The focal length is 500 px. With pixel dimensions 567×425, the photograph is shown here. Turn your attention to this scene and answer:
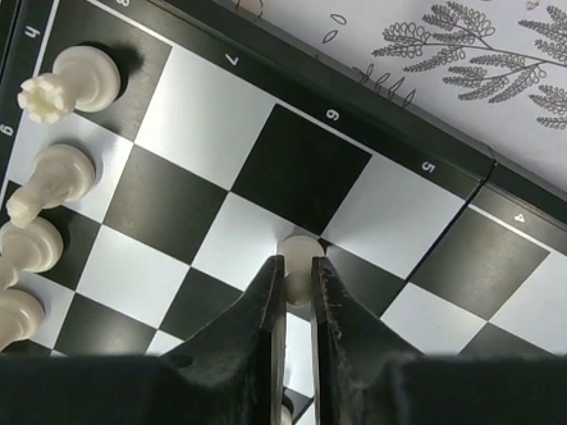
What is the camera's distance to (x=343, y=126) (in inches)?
5.57

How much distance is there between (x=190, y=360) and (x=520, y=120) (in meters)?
0.126

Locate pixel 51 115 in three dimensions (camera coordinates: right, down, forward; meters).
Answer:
(-0.055, -0.023, 0.120)

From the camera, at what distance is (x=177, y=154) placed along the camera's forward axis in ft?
0.495

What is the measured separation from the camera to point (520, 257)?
0.507 ft

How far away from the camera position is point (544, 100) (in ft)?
0.484

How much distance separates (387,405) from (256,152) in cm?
11.1

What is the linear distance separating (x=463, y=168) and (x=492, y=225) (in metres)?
0.022

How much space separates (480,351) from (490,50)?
101 mm

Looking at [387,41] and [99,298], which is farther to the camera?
[99,298]

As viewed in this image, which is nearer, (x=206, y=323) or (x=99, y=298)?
(x=206, y=323)

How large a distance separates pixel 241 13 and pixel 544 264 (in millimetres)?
120

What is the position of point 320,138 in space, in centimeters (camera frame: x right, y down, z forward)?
(1.1, -2.1, 14.4)

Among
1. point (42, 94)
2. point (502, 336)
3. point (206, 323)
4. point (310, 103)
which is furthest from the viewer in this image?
point (502, 336)

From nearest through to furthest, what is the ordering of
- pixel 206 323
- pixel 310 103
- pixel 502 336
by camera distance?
1. pixel 206 323
2. pixel 310 103
3. pixel 502 336

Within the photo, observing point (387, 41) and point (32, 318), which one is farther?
point (32, 318)

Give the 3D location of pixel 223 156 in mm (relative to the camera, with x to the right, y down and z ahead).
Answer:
(-18, -17, 149)

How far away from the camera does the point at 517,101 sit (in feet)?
0.487

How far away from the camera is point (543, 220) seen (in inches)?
5.83

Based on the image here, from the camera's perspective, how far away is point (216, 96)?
141mm

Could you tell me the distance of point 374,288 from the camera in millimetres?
165

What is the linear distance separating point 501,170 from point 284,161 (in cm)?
6.3

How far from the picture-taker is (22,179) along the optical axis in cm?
16.0
